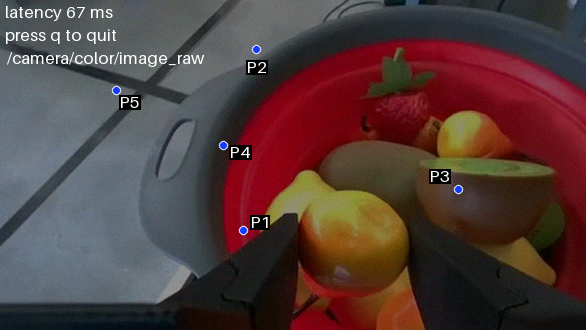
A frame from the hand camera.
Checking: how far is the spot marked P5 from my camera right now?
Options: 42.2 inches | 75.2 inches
75.2 inches
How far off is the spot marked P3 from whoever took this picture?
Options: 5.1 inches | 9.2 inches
5.1 inches
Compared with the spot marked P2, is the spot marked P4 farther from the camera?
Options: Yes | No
No
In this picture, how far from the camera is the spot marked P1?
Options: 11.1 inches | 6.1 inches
6.1 inches
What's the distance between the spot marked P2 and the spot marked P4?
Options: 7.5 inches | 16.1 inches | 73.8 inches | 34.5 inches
73.8 inches
